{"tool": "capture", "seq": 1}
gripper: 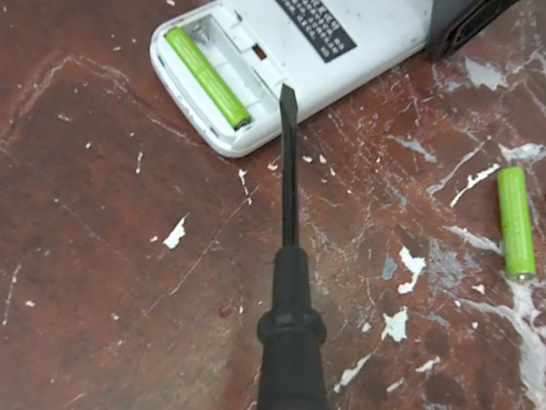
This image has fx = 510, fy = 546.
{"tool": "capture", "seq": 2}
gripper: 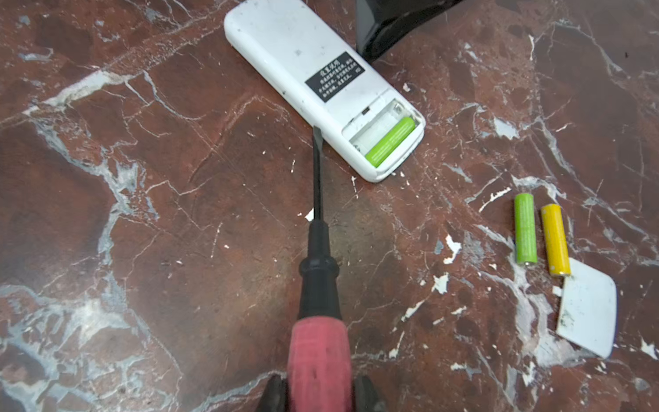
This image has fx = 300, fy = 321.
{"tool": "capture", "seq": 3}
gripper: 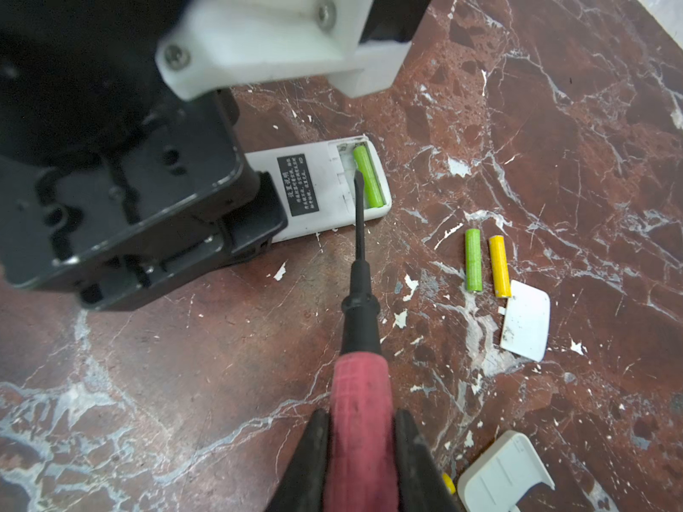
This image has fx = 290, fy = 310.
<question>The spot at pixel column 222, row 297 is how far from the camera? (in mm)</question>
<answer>175</answer>
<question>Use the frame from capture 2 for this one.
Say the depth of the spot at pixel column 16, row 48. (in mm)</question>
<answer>161</answer>
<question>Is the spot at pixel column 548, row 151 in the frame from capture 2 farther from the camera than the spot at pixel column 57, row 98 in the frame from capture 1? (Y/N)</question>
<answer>Y</answer>
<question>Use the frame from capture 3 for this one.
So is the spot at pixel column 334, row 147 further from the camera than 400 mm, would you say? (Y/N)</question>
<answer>N</answer>
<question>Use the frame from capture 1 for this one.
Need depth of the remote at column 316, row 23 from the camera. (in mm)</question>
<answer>205</answer>
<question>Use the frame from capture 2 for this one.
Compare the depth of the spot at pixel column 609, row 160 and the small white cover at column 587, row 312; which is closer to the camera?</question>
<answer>small white cover at column 587, row 312</answer>
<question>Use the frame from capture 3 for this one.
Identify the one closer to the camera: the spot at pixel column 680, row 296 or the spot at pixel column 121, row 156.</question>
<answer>spot at pixel column 121, row 156</answer>
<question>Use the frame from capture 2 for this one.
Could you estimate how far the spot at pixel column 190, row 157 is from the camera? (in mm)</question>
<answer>163</answer>
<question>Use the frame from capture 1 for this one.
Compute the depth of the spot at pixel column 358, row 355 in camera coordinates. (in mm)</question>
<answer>172</answer>
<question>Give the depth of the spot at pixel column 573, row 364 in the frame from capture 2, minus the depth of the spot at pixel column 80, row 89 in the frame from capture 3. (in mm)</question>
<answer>110</answer>
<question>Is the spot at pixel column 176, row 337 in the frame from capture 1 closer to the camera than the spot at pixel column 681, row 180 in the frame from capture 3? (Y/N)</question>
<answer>Y</answer>
